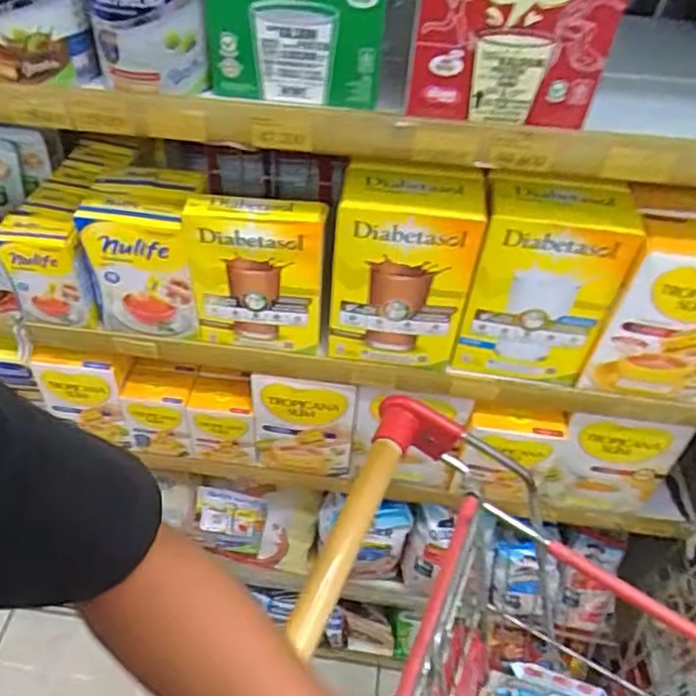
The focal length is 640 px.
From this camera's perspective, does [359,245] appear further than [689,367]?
No

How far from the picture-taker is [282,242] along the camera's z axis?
0.629 metres

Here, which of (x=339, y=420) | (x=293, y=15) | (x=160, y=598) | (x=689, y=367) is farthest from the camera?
(x=339, y=420)

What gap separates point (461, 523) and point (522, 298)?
0.233m

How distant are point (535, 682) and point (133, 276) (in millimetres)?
672

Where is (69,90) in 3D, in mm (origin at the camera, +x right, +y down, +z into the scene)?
(-232, -213, 518)

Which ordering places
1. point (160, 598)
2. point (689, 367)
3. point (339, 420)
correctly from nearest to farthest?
point (160, 598) → point (689, 367) → point (339, 420)

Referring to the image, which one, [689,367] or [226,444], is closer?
[689,367]

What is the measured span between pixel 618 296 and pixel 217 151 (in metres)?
0.612

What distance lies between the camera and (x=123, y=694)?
4.162 feet

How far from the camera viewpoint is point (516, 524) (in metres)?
0.658

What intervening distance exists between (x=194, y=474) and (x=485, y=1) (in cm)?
71.7

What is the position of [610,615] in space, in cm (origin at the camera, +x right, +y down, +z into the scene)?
(41.0, 42.0, 103.7)

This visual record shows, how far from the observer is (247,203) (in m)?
0.626

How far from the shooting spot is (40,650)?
4.256ft

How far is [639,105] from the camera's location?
572mm

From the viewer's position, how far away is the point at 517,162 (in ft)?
1.782

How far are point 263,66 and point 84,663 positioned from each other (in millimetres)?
1276

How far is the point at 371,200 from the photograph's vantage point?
1.982 ft

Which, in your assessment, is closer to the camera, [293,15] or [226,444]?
[293,15]

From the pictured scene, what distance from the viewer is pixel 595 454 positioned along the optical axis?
818mm

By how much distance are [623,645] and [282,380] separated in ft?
2.456

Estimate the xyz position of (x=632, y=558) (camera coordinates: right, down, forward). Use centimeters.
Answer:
(44.9, 33.3, 104.5)
